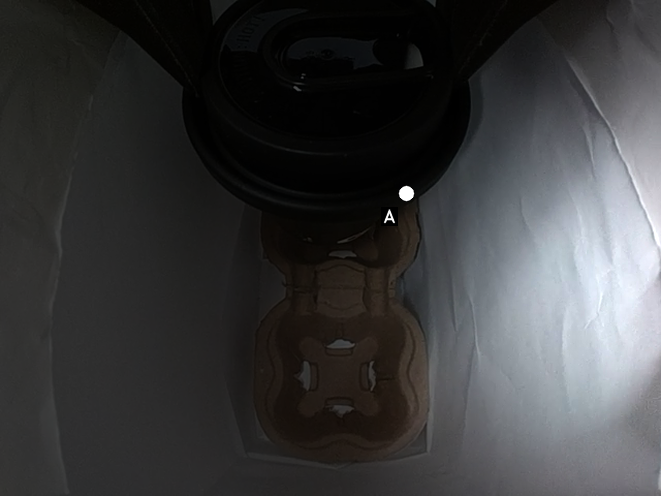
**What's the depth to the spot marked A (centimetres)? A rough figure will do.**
9 cm

